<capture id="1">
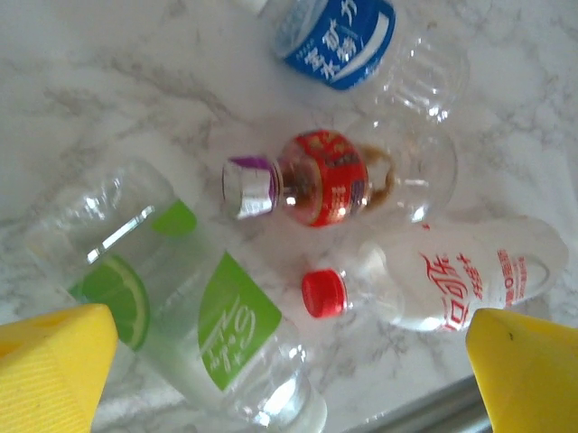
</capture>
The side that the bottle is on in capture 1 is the right.
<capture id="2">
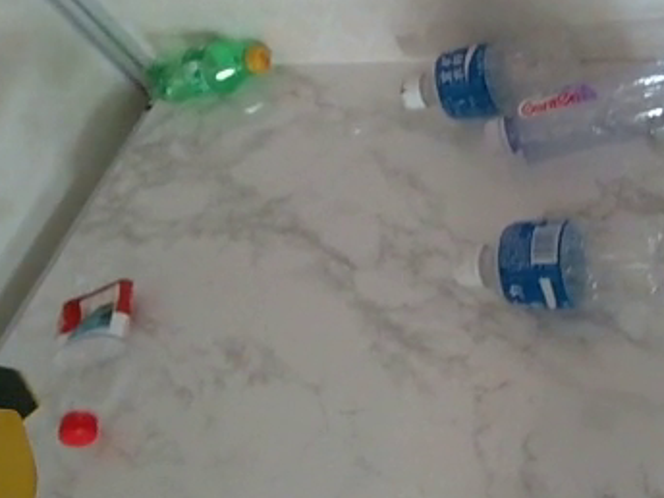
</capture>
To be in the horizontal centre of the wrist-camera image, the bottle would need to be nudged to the right.
